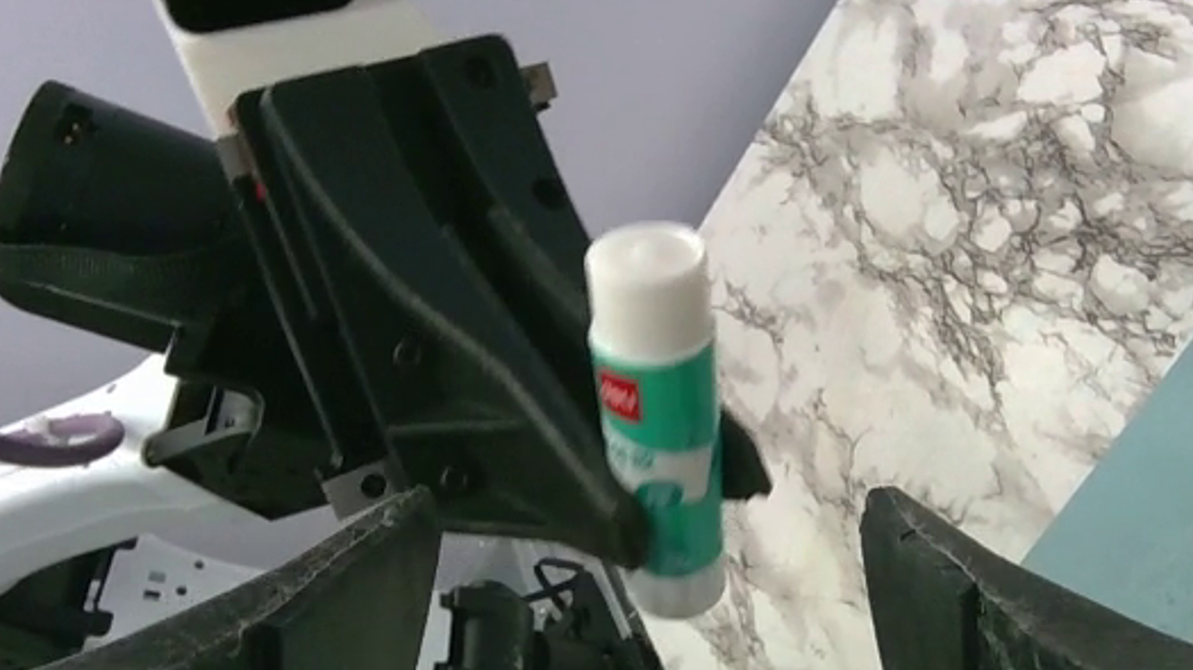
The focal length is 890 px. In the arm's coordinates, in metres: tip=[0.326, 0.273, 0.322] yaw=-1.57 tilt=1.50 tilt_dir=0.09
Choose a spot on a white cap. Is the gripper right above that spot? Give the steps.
White cap: pixel (646, 271)
Going straight down, the gripper lands at: (646, 506)
Offset right in the picture ≈ 0.031 m
Offset up in the picture ≈ 0.016 m
Picture right, in the arm's axes = (cos(yaw), sin(yaw)) = (cos(-1.57), sin(-1.57)) = (0.001, -1.000)
Picture up, in the arm's axes = (-sin(yaw), cos(yaw)) = (1.000, 0.001)
Move = offset right × picture right + offset up × picture up = 0.031 × (0.001, -1.000) + 0.016 × (1.000, 0.001) = (0.016, -0.031) m
Target = tip + move = (0.326, 0.273) + (0.016, -0.031) = (0.342, 0.242) m
Distance to move = √(0.016² + (-0.031)²) = 0.035 m
Lined up (within 0.02 m)? 0.035 ≥ 0.02, so no
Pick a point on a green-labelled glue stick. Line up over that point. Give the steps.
Green-labelled glue stick: pixel (653, 328)
Going straight down, the gripper lands at: (646, 506)
Offset right in the picture ≈ 0.027 m
Offset up in the picture ≈ 0.012 m
Picture right, in the arm's axes = (cos(yaw), sin(yaw)) = (cos(-1.57), sin(-1.57)) = (0.001, -1.000)
Picture up, in the arm's axes = (-sin(yaw), cos(yaw)) = (1.000, 0.001)
Move = offset right × picture right + offset up × picture up = 0.027 × (0.001, -1.000) + 0.012 × (1.000, 0.001) = (0.012, -0.027) m
Target = tip + move = (0.326, 0.273) + (0.012, -0.027) = (0.338, 0.246) m
Distance to move = √(0.012² + (-0.027)²) = 0.030 m
Already lined up (within 0.02 m)? 0.030 ≥ 0.02, so no
